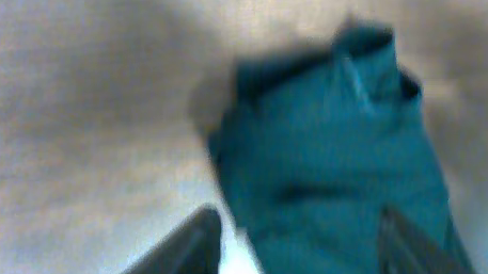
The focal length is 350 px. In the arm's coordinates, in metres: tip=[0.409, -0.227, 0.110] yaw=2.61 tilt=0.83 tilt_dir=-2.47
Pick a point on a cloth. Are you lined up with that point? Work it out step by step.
Cloth: at (324, 157)
Where the gripper would land if lowered straight down: (213, 214)
Gap right in the picture ≈ 0.058 m
Gap up in the picture ≈ 0.034 m
Picture right, in the arm's axes = (cos(yaw), sin(yaw)) = (cos(2.61), sin(2.61)) = (-0.862, 0.507)
Picture up, in the arm's axes = (-sin(yaw), cos(yaw)) = (-0.507, -0.862)
Move = gap right × picture right + gap up × picture up = 0.058 × (-0.862, 0.507) + 0.034 × (-0.507, -0.862) = (-0.067, 0.000) m
Goal = tip + move = (0.409, -0.227) + (-0.067, 0.000) = (0.342, -0.227) m
Length of the move = √((-0.067)² + 0.000²) = 0.067 m
Lined up (within 0.02 m)? 0.067 ≥ 0.02, so no
